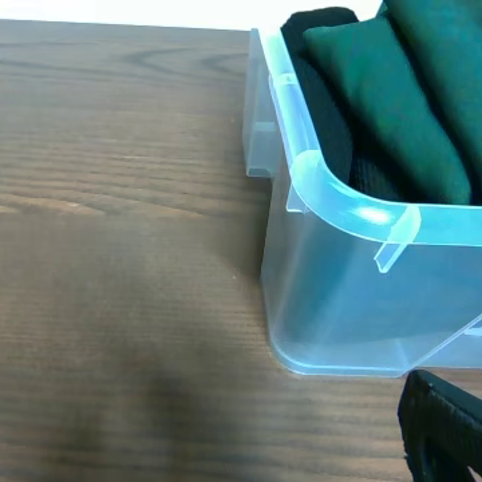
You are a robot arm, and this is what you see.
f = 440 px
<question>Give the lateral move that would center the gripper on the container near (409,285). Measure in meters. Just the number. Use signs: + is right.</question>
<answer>0.088</answer>
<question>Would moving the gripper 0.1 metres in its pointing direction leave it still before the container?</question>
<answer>No</answer>
